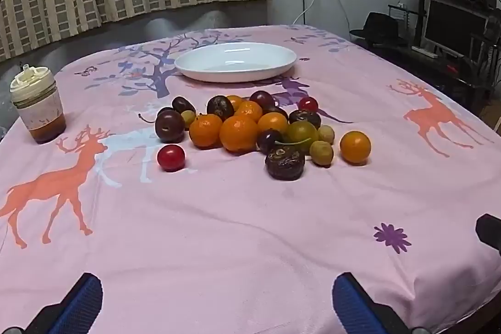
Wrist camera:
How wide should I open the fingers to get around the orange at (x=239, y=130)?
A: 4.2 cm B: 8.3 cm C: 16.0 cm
A: 4.2 cm

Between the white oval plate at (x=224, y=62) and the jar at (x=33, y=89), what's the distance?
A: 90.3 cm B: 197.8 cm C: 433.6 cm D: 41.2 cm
D: 41.2 cm

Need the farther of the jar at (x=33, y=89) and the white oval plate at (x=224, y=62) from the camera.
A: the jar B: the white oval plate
B: the white oval plate

